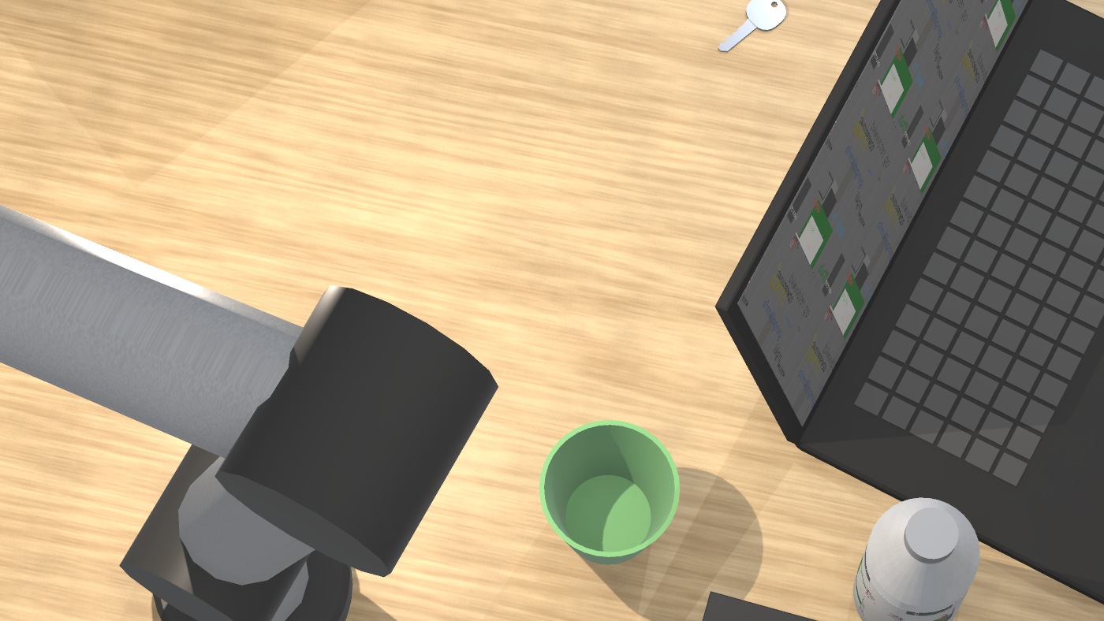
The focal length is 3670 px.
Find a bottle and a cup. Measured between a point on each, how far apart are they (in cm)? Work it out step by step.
Bottle: pixel (916, 563), depth: about 209.6 cm
Cup: pixel (609, 490), depth: about 225.2 cm
Difference across the image: about 17.7 cm
Depth difference = 225.2 - 209.6 = 15.6 cm
Straight-line distance = sqrt(difference across the image^2 + depth difference^2) = sqrt(17.7^2 + 15.6^2) = 23.6 cm
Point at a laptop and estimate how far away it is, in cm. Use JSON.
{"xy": [949, 275], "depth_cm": 228.1}
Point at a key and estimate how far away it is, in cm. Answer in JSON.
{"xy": [757, 20], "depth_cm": 233.9}
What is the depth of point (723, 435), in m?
2.266
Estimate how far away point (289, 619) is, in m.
2.199
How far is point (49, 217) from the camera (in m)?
2.307
